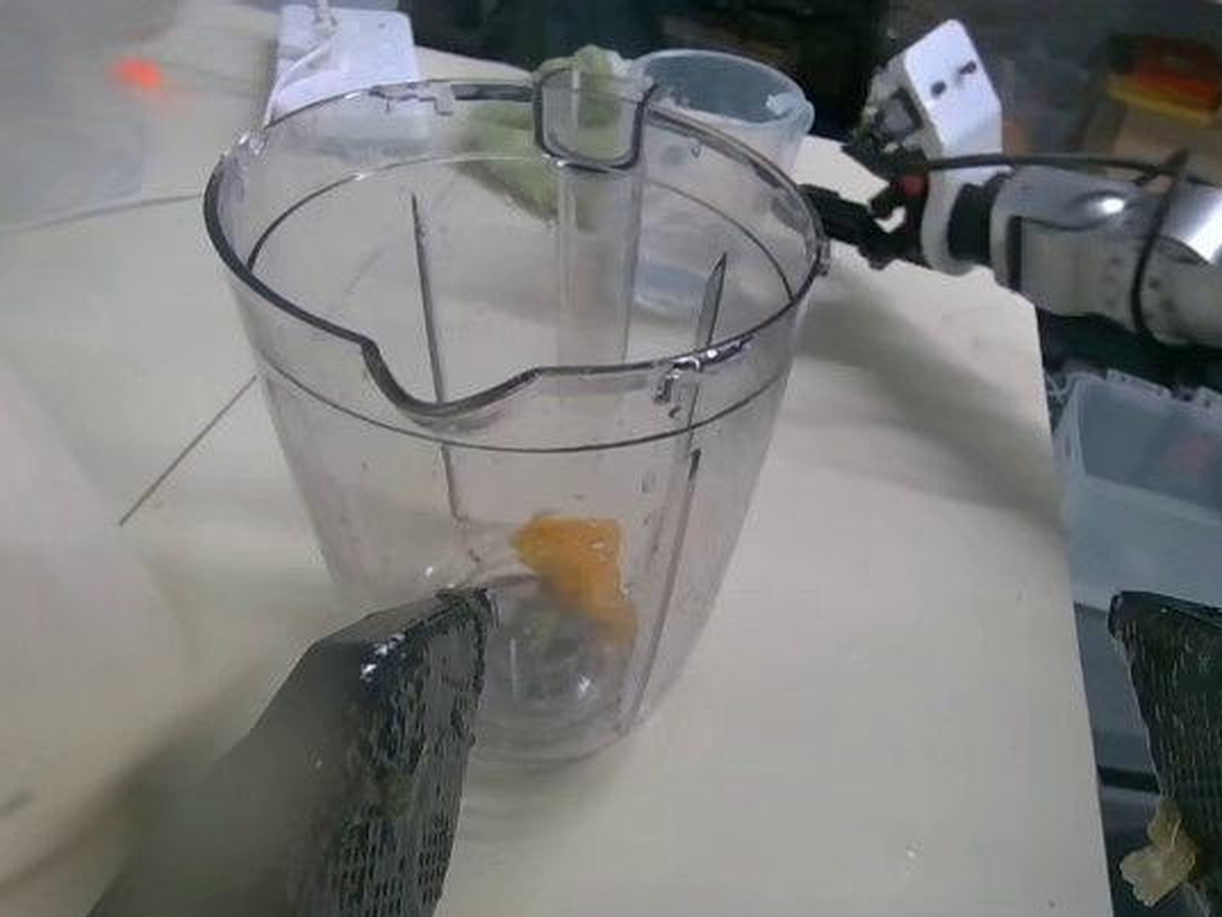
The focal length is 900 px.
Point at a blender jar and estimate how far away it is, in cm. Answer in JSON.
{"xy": [508, 426], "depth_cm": 15.4}
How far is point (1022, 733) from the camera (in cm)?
33.7
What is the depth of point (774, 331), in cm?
17.4
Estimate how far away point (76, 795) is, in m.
0.25
